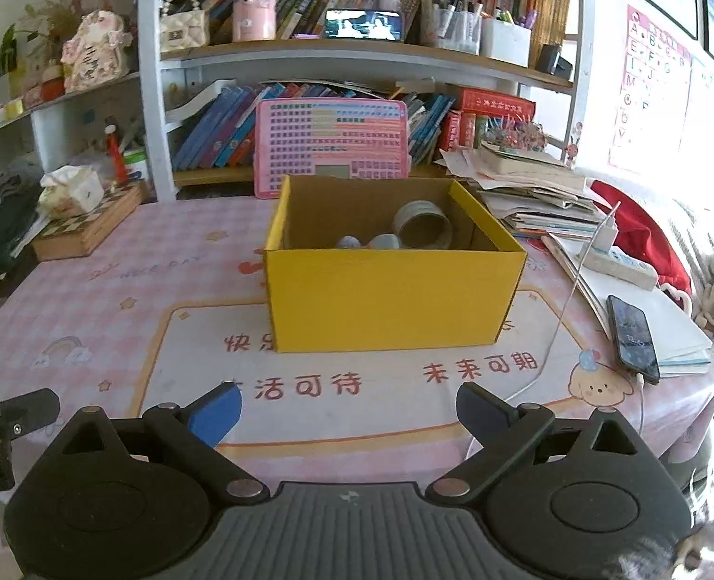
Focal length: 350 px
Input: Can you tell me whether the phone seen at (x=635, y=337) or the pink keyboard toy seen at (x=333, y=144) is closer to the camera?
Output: The phone
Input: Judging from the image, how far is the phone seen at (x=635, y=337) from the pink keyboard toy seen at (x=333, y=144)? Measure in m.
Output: 0.636 meters
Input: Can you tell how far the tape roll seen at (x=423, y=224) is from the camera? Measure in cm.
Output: 48.5 centimeters
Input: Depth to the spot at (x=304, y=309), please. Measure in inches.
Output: 12.4 inches
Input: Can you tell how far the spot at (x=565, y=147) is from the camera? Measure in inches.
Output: 27.3 inches
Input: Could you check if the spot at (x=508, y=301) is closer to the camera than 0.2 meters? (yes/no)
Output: No
